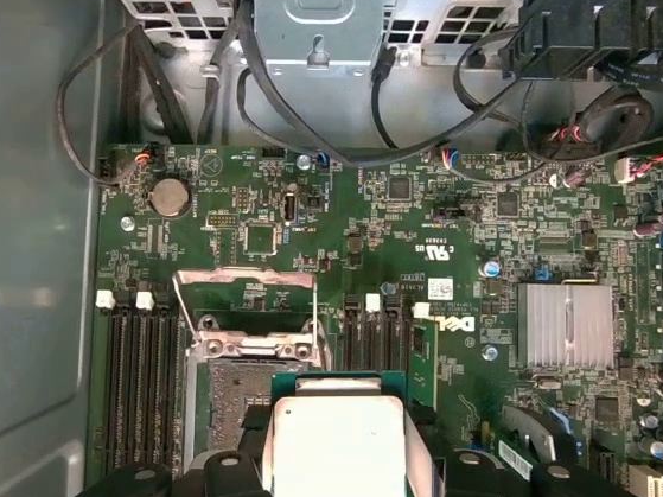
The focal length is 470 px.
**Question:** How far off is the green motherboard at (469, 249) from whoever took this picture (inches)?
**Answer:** 10.0 inches

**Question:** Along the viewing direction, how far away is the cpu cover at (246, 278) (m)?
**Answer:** 0.250 metres

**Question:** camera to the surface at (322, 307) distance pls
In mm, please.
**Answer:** 250 millimetres

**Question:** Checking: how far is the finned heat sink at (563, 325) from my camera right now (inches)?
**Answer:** 9.5 inches

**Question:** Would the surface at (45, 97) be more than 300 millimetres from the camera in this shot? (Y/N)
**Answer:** N

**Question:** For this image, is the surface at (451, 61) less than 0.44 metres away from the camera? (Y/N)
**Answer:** Y

